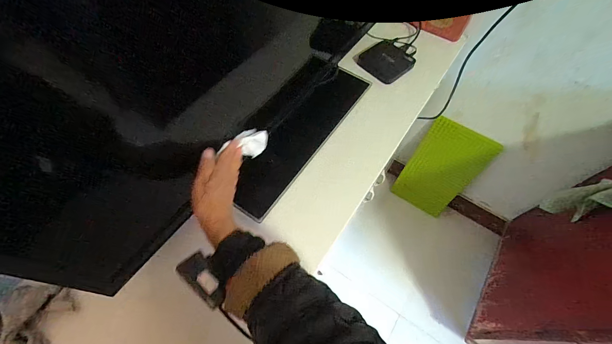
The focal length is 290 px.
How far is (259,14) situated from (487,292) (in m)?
1.068

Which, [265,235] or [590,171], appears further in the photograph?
[590,171]

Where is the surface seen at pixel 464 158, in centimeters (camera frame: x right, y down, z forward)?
(59.4, -5.1, 109.0)

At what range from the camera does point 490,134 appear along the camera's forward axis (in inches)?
40.20

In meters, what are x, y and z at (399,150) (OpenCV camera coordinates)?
(0.401, -0.094, 1.248)

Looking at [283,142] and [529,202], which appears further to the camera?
[529,202]

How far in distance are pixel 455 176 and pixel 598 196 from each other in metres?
0.466

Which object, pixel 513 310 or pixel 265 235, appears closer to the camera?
pixel 265 235

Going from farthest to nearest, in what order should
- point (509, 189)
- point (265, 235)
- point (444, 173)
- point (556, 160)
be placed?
point (444, 173)
point (509, 189)
point (556, 160)
point (265, 235)

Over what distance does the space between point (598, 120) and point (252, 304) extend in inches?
39.52

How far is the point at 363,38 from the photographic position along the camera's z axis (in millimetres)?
740

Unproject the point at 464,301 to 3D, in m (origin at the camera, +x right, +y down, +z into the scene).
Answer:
(0.651, 0.531, 1.196)

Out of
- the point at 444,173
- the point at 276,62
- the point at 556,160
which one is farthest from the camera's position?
the point at 444,173

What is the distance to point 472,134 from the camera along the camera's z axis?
1.031 m

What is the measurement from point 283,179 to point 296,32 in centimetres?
39.8

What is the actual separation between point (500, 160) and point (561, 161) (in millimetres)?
186

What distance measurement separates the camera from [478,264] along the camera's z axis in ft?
3.758

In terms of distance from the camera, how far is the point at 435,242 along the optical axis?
1.387 meters

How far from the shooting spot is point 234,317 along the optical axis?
333mm

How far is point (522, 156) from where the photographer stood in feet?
3.211

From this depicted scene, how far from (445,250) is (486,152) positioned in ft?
1.694

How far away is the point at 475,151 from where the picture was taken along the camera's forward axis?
105.3 centimetres

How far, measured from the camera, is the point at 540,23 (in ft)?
2.457
